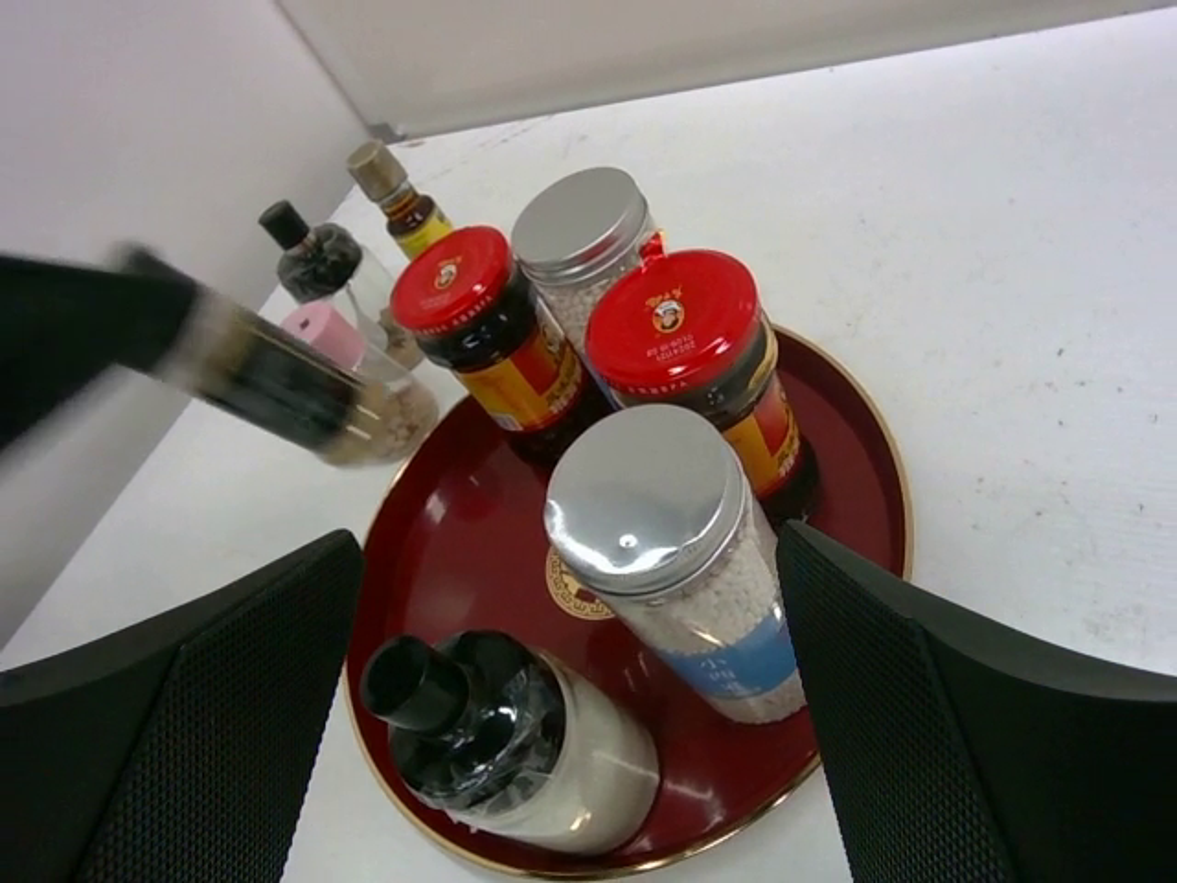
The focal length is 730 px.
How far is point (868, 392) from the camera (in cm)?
37.0
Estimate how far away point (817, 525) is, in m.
0.339
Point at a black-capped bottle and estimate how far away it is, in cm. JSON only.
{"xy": [504, 740], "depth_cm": 22.1}
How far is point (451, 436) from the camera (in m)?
0.464
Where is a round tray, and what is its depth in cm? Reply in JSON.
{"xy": [460, 560], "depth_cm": 42.3}
